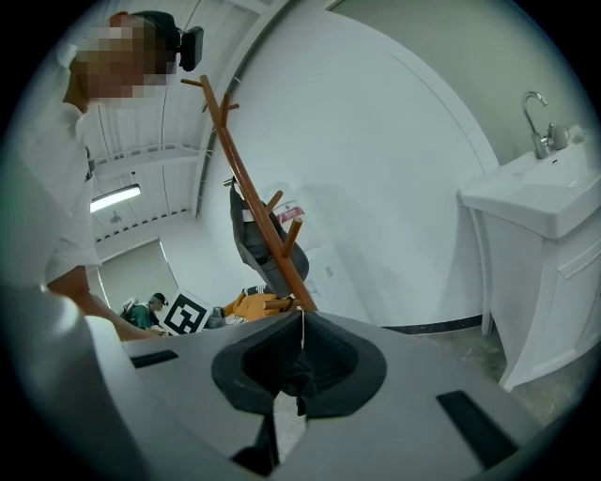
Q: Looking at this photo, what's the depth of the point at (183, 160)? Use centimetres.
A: 153.4 cm from the camera.
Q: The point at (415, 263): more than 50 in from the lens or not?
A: No
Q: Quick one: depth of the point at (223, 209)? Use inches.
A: About 78.8 in from the camera.
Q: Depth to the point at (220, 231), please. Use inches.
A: It's about 93.3 in away.
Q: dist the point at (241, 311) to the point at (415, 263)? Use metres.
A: 2.129 m
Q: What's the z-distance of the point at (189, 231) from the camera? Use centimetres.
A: Somewhere near 292.3 cm.
